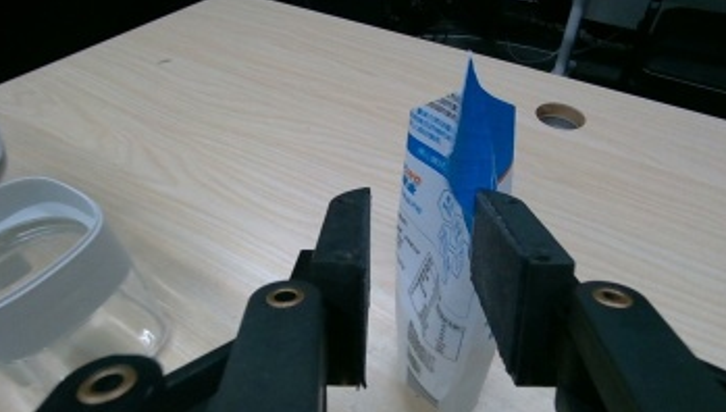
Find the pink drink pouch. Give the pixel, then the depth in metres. I can't spot any pink drink pouch.
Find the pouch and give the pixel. (448, 261)
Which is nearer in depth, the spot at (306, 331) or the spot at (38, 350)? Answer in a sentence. Of the spot at (306, 331) and the spot at (38, 350), the shallower in depth is the spot at (306, 331).
